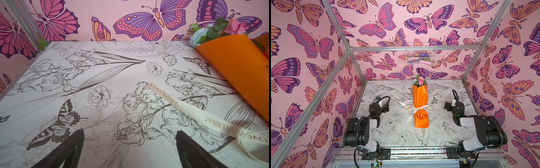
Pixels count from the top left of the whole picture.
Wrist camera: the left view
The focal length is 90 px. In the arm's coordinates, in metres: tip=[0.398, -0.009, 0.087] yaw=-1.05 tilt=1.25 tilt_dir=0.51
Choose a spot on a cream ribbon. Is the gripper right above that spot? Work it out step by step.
Cream ribbon: pixel (189, 111)
Going straight down, the gripper lands at: (126, 153)
Gap right in the image ≈ 0.132 m
Gap up in the image ≈ 0.068 m
Image right, in the arm's axes = (cos(yaw), sin(yaw)) = (cos(-1.05), sin(-1.05)) = (0.498, -0.867)
Image up, in the arm's axes = (-sin(yaw), cos(yaw)) = (0.867, 0.498)
Move = gap right × image right + gap up × image up = 0.132 × (0.498, -0.867) + 0.068 × (0.867, 0.498) = (0.125, -0.081) m
New position = tip + move = (0.398, -0.009) + (0.125, -0.081) = (0.523, -0.090) m
Distance to move = √(0.125² + (-0.081)²) = 0.149 m
Lined up (within 0.02 m)? 0.149 ≥ 0.02, so no
